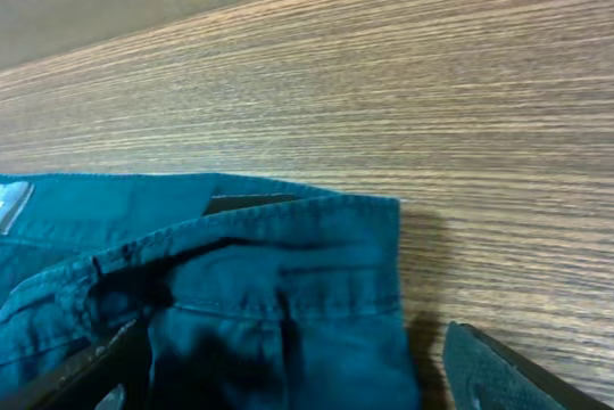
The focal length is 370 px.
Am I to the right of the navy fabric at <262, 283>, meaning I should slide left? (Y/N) Y
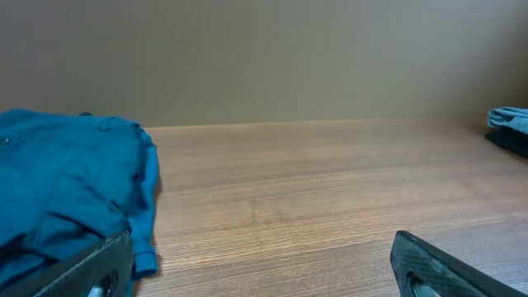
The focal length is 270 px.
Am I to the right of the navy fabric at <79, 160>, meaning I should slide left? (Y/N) Y
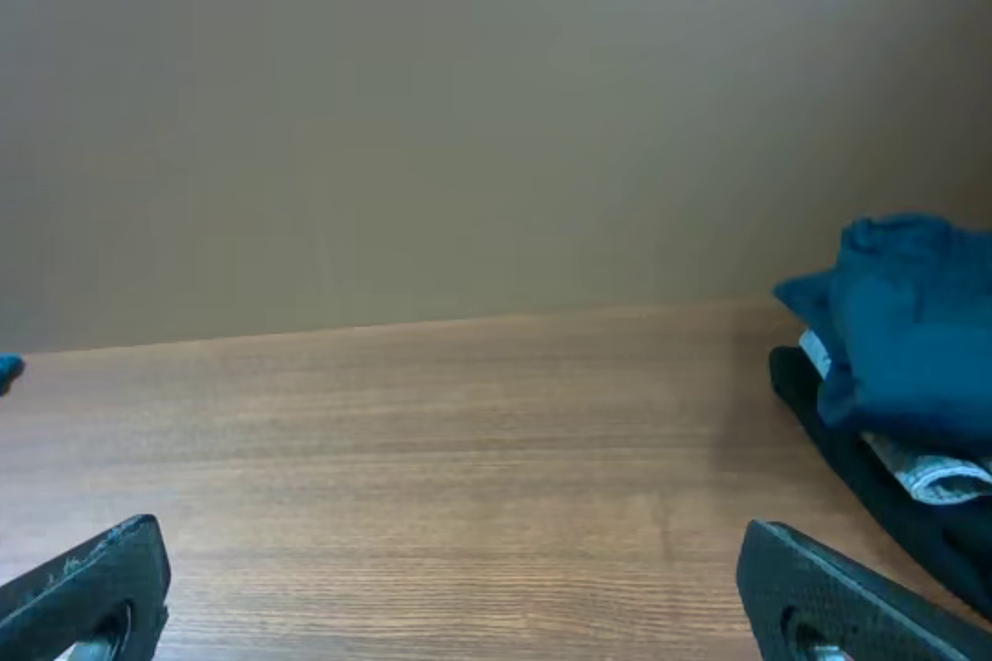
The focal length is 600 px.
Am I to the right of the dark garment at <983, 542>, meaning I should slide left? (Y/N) N
